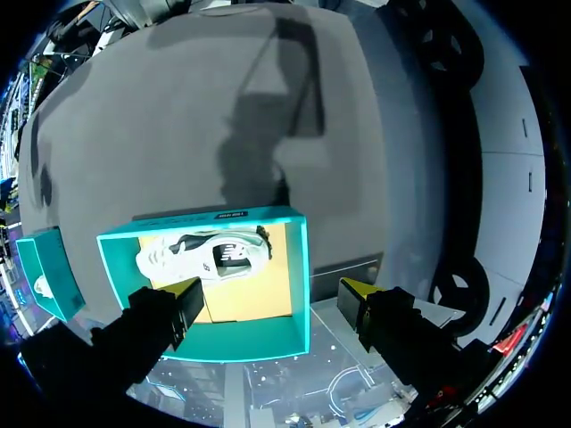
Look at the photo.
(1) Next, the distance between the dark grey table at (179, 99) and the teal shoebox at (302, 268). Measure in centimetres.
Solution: 43.2 cm
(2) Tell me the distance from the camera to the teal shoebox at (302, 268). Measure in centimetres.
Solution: 28.6 cm
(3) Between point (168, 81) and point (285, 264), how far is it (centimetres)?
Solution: 52.4 cm
